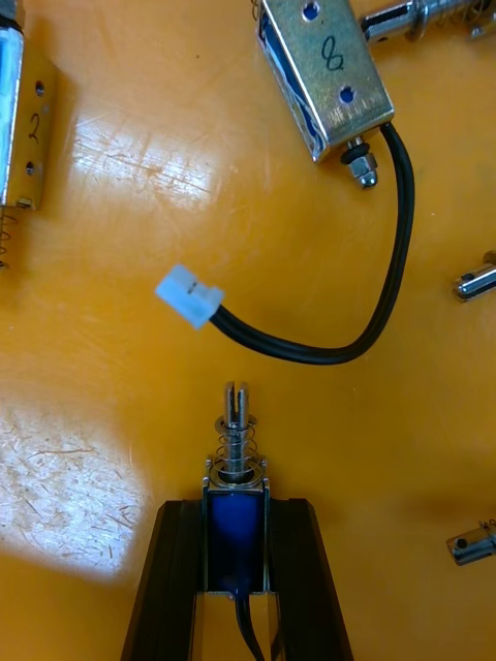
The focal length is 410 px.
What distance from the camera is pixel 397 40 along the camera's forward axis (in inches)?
3.24

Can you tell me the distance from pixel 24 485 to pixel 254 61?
0.381 ft

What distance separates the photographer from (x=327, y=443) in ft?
0.331

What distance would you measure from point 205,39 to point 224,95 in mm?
12

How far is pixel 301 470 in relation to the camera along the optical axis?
0.103m

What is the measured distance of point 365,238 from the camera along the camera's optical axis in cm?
9.1

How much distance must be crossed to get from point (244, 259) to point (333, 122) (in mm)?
33

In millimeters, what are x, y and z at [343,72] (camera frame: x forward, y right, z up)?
(70, 18, 43)

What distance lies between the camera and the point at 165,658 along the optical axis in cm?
6.2

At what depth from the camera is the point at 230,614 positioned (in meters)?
0.112

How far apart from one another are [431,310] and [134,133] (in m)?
0.077

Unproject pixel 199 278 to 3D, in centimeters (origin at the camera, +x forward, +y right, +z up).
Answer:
(9.3, -0.9, 1.0)

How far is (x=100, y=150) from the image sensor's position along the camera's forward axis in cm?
8.8

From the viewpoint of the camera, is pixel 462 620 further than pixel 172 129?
Yes

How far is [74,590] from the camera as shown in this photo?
0.365 ft

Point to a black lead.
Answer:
(331,354)

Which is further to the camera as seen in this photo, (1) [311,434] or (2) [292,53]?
(1) [311,434]

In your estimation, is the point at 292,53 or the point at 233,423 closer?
the point at 292,53
